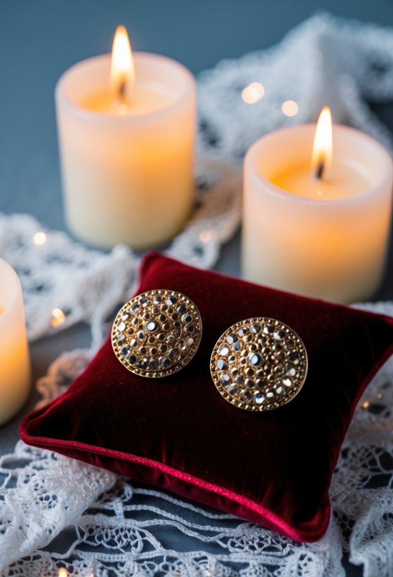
max dimension of the lit pillar candle at (126,146) (metres) ... 0.073
physical length of the candle flame at (122,63) (metres) ... 0.023
camera depth of the round gold earring at (259,364) (metres) ... 0.322
width (the round gold earring at (259,364)) (metres) ... 0.025
the lit pillar candle at (126,146)_width (metres) ... 0.044
